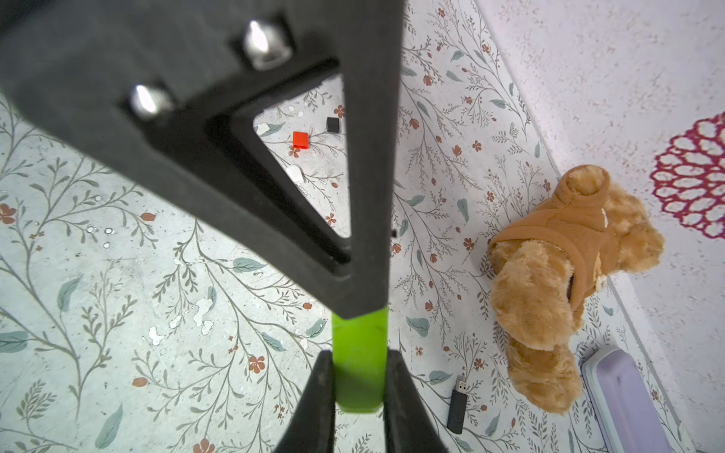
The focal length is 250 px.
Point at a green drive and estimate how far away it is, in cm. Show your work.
Location: (359, 333)
Edges: (333, 359), (386, 359)
Span in the image = 386 - 333 = 53 px
Actual span ≈ 1.8 cm
Distance = focal length × actual span / span in the image = 250 × 1.8 / 53 = 8.5 cm
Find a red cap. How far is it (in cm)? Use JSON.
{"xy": [301, 140], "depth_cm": 29.3}
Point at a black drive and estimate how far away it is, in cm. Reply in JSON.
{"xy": [456, 405], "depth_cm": 29.4}
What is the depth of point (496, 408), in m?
0.32
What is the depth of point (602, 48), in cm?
36.3
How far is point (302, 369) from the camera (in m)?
0.26
